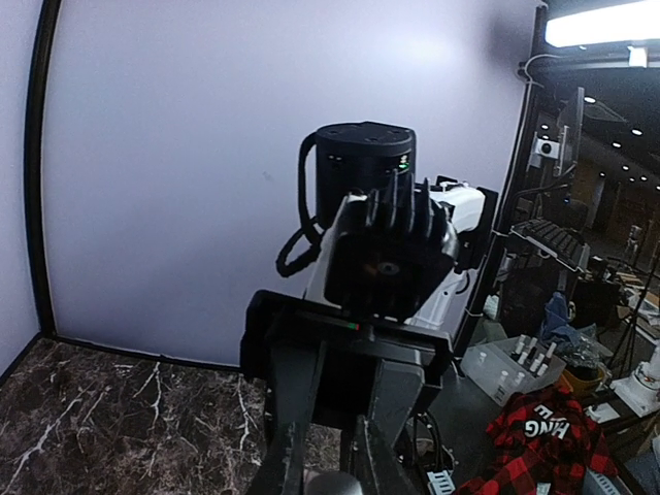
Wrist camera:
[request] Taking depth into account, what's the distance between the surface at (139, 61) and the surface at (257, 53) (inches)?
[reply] Roughly 8.8 inches.
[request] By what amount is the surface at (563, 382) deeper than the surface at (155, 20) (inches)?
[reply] Roughly 23.0 inches.
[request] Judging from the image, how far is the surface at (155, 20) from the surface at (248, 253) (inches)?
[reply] Roughly 19.3 inches.
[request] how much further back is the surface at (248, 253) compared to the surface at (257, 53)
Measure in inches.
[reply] Roughly 4.9 inches.
